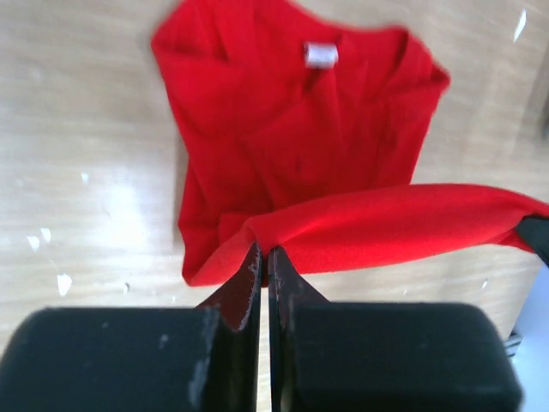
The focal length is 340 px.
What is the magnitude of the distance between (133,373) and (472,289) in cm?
62.2

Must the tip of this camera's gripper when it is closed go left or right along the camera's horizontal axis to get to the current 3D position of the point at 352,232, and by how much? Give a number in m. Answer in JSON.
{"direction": "right", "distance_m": 0.047}

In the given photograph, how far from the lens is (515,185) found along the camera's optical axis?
48.9cm

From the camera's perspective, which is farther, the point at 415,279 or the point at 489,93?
the point at 415,279

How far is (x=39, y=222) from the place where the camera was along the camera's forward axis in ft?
0.801

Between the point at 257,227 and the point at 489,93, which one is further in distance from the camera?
the point at 489,93

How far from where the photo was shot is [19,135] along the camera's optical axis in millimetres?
221

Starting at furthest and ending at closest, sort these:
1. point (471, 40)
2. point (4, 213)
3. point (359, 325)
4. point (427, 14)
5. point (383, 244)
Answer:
point (471, 40), point (427, 14), point (4, 213), point (383, 244), point (359, 325)

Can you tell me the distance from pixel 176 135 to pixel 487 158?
0.398 meters

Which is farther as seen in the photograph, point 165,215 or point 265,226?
point 165,215

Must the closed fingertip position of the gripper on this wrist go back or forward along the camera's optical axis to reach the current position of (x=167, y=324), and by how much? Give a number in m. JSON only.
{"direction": "back", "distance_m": 0.117}

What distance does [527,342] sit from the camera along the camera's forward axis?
27.13 inches

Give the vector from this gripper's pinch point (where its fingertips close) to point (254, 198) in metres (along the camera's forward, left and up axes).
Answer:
(0.160, 0.016, 0.027)

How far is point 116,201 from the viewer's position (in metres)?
0.262

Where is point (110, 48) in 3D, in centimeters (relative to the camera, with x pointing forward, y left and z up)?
(22.6, 11.2, 10.8)

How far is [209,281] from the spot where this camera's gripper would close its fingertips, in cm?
13.3

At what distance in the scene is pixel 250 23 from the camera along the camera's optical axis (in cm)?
25.7

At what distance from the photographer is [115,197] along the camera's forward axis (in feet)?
0.855

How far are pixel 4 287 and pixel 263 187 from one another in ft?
0.708

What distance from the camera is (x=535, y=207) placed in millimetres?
233

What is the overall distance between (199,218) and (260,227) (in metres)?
0.149

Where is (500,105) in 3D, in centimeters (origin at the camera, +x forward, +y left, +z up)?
(41.4, -28.0, 12.8)

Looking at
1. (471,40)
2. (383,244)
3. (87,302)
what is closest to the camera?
(383,244)

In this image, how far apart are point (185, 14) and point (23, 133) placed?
5.37 inches

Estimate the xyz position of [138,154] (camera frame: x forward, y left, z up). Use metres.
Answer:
(0.257, 0.105, 0.041)

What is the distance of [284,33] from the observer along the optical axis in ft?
0.886

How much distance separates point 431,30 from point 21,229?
0.401m
